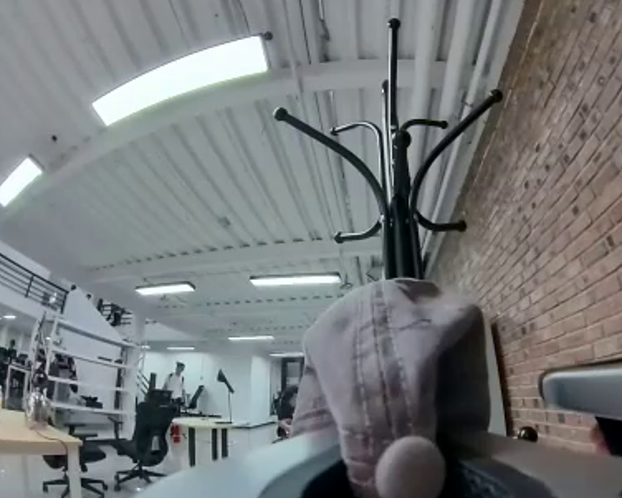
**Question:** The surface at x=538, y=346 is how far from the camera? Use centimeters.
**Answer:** 70cm

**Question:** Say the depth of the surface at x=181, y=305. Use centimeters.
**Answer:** 472cm

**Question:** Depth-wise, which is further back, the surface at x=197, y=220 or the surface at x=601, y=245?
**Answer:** the surface at x=197, y=220

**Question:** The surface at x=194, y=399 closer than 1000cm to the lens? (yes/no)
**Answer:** yes

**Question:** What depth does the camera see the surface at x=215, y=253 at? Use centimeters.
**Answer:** 376cm

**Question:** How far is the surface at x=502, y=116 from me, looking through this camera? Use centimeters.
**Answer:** 105cm

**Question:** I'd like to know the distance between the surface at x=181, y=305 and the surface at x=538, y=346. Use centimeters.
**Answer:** 531cm

